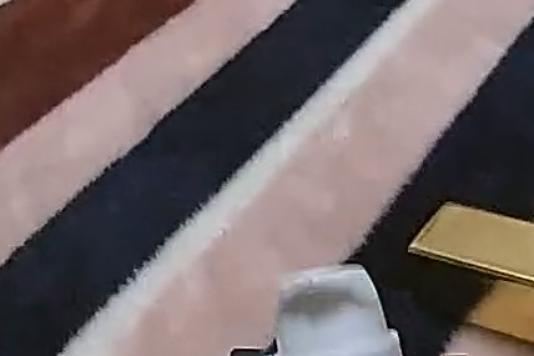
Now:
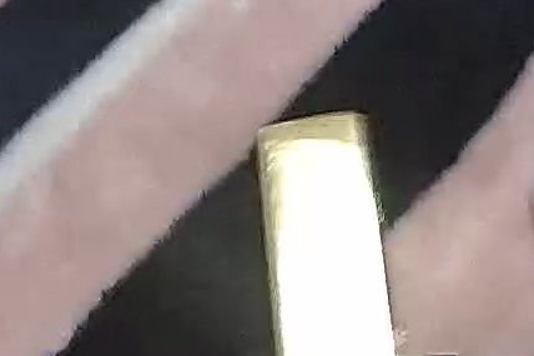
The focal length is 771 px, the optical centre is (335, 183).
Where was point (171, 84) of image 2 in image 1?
[295, 194]
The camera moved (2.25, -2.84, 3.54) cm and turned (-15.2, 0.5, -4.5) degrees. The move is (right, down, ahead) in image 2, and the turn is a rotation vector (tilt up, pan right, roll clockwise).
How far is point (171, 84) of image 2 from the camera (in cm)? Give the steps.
Same point in image 1: (295, 194)
Lens distortion: small
Without the rotation = (295, 194) rotated by (15.2, -0.5, 4.5) degrees = (294, -18)
Shift in x = 294 - 171 = 123 px
Pixels from centre = 294 - 335 = -41 px
Depth = (focal length * move right - pixels from centre * move ahead) / shift = (771 * 2.25 - (-41) * 3.54) / 123 = (1734.75 - (-145.14)) / 123 = 1879.89 / 123 = 15.3 cm
